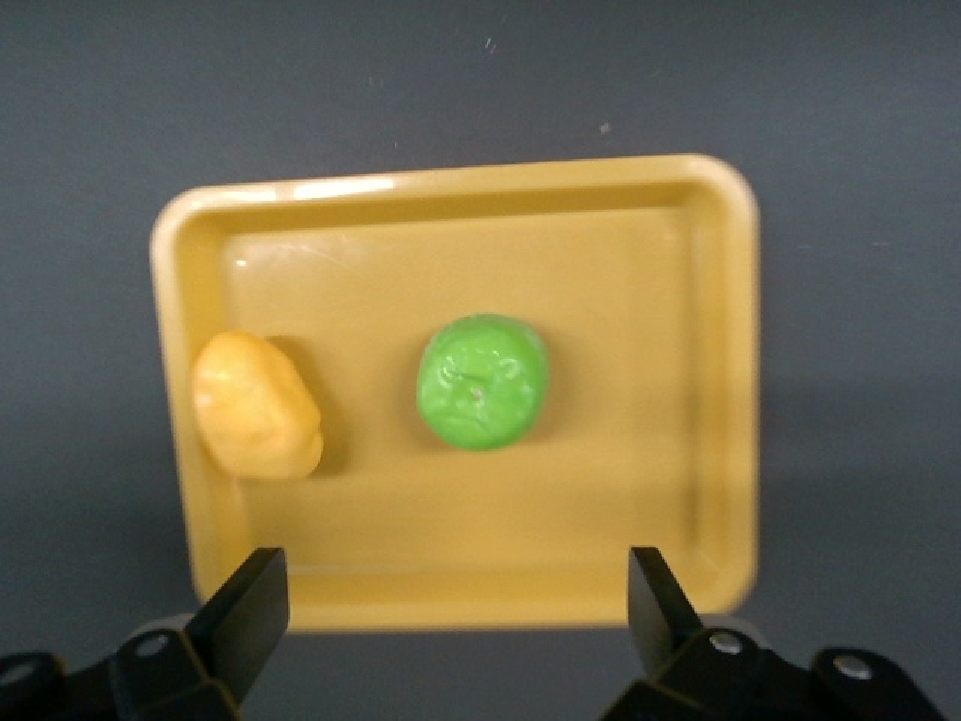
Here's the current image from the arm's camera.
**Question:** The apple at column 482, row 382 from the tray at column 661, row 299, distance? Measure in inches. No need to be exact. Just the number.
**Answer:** 5

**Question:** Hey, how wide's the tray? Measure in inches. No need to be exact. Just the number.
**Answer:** 13

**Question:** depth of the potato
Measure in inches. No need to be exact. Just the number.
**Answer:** 12

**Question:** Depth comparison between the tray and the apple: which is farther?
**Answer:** tray

